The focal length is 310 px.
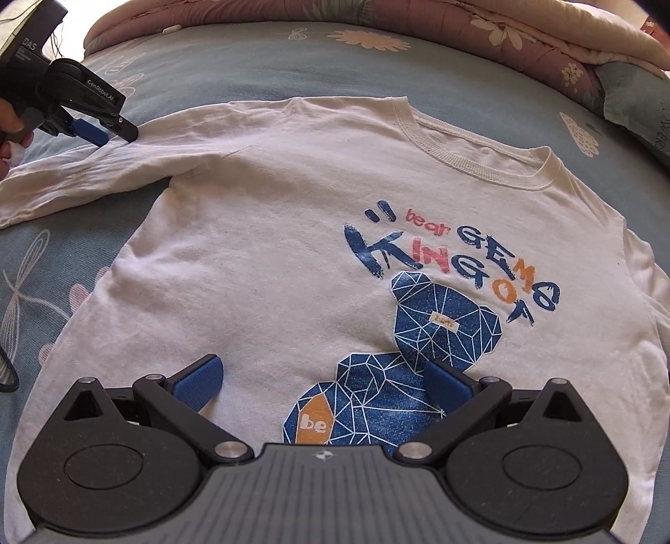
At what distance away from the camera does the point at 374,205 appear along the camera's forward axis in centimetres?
20.2

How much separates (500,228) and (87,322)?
0.282 m

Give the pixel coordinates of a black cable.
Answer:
(6, 372)

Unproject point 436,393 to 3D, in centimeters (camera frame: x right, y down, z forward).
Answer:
(4.7, 4.5, 12.1)

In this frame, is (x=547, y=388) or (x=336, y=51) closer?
(x=547, y=388)

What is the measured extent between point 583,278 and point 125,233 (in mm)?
339

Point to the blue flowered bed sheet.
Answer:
(251,67)

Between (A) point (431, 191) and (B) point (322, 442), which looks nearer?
(B) point (322, 442)

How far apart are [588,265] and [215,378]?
267 mm

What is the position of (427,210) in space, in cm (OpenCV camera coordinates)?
(7.0, -5.3, 20.0)

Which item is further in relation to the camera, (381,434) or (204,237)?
(204,237)

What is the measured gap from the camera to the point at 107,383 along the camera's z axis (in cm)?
13.3

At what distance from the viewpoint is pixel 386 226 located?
193 mm

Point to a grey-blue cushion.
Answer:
(628, 104)

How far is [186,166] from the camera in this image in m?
0.206

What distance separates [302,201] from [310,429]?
14.2cm

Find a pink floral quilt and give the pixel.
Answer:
(502, 29)

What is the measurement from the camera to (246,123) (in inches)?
9.93

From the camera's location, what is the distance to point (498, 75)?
0.399 meters

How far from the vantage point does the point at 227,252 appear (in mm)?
181

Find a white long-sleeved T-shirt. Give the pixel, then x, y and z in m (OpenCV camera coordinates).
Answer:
[260, 234], at (-0.041, -0.033, 0.188)

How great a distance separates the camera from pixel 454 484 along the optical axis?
0.146ft
